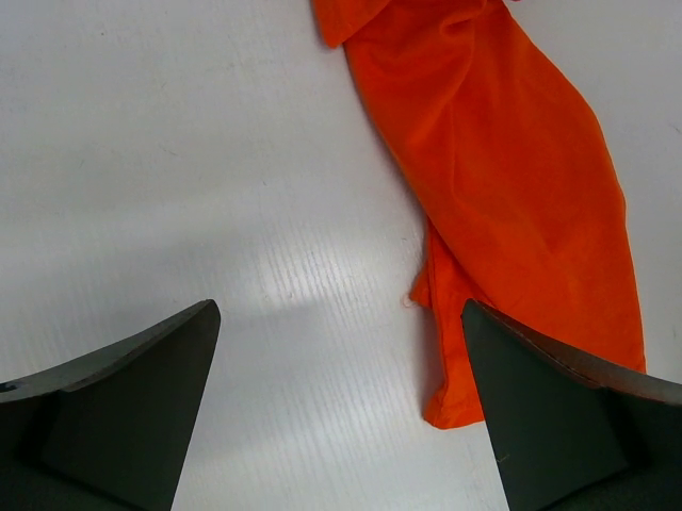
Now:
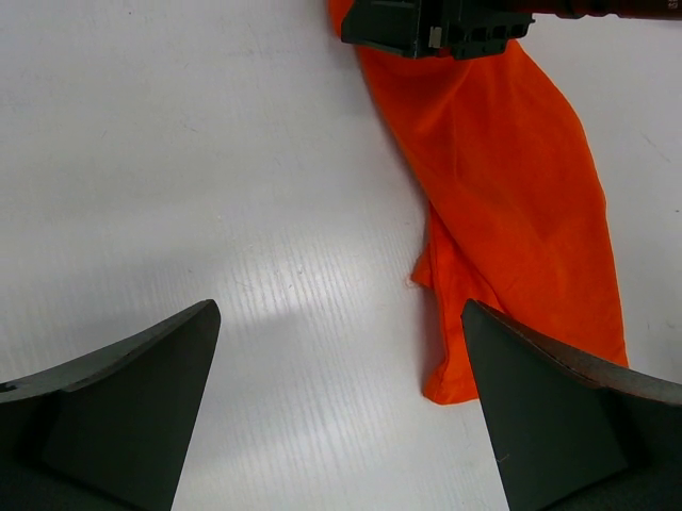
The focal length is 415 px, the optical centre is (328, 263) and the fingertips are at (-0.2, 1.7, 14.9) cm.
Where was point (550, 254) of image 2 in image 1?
[560, 267]
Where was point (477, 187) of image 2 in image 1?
[478, 199]
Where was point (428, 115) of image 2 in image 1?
[423, 123]
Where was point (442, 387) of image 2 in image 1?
[442, 413]
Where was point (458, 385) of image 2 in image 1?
[460, 409]
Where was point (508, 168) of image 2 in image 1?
[514, 174]
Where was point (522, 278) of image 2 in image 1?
[529, 294]
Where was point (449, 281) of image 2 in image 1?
[448, 299]
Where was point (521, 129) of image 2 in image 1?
[528, 130]
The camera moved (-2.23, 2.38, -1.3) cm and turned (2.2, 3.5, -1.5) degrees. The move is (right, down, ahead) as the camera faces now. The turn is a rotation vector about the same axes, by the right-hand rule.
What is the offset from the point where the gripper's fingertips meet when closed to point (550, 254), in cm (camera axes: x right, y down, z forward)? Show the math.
Match in image 1: (560, 267)
Lens distortion: small
Corrected for the turn = (560, 267) rotated by (-2.2, -3.5, 1.5) degrees = (528, 288)
Parallax in y = 288 − 254 = 34 px
Pixels from centre = 288 − 263 = 25 px
Depth = (focal length × move down − pixels from centre × move ahead) ÷ parallax = (415 × 2.38 − 25 × (-1.3)) ÷ 34 = (987.7 − (-32.5)) ÷ 34 = 1020.2 ÷ 34 = 30.0 cm
Right of the camera ≈ 16.5 cm
Down from the camera ≈ -0.6 cm
Offset = (right, down, depth) − fingertips = (16.5, -0.6, 30.0) − (-0.2, 1.7, 14.9) = (16.7, -2.3, 15.1) cm
Would the fingertips close on that exact spot? no
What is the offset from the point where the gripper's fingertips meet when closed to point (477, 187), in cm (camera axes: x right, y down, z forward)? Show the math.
Match in image 1: (478, 199)
Lens distortion: small
Corrected for the turn = (478, 199) rotated by (-2.2, -3.5, 1.5) degrees = (451, 220)
Parallax in y = 220 − 187 = 33 px
Pixels from centre = 220 − 263 = -43 px
Depth = (focal length × move down − pixels from centre × move ahead) ÷ parallax = (415 × 2.38 − (-43) × (-1.3)) ÷ 33 = (987.7 − 55.9) ÷ 33 = 931.8 ÷ 33 = 28.2 cm
Right of the camera ≈ 10.4 cm
Down from the camera ≈ -5.2 cm
Offset = (right, down, depth) − fingertips = (10.4, -5.2, 28.2) − (-0.2, 1.7, 14.9) = (10.6, -6.9, 13.3) cm
Would the fingertips close on that exact spot? no
